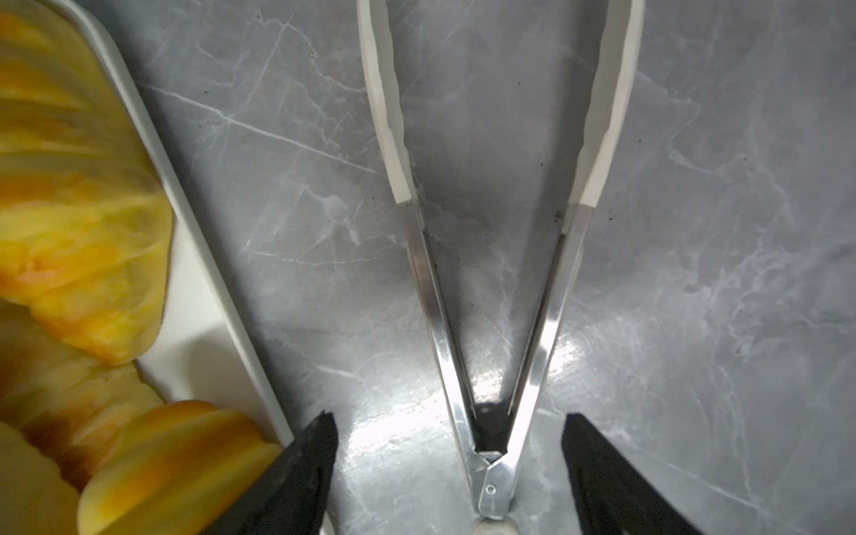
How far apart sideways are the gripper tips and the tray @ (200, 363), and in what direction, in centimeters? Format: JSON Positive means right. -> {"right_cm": -12.7}
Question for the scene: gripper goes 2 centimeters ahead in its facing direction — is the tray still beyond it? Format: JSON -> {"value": true}
